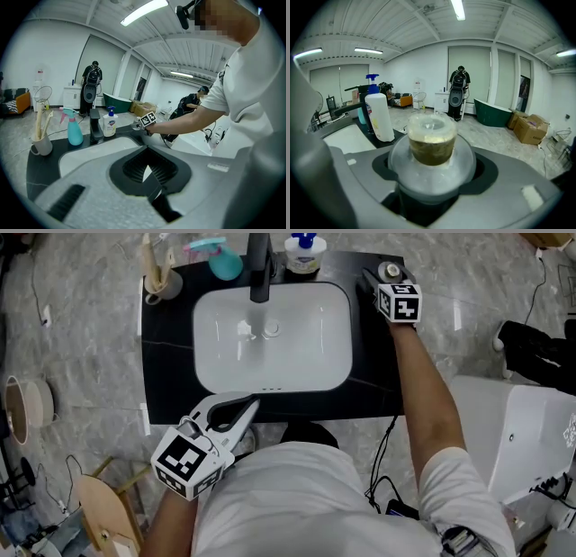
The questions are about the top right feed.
Q1. i need the depth for pixel 423,54
Report lengths in feet. Just the number.
A1. 7.8

Q2. How much deeper does pixel 401,60 sit in the image than pixel 436,50? Report lengths in feet. Just the number.
A2. 2.4

Q3. Can you measure pixel 413,107 to pixel 401,60? Report lengths in feet. Just the number.
A3. 8.9

Q4. Need depth of pixel 409,87 from the camera. Report lengths in feet. Just the number.
A4. 10.4

Q5. How far is pixel 398,135 to pixel 423,54? Report lengths in feet. Just the number.
A5. 11.1

Q6. Of pixel 398,135 and pixel 413,107, is the latter farther from the camera? Answer yes or no.
A6. Yes.

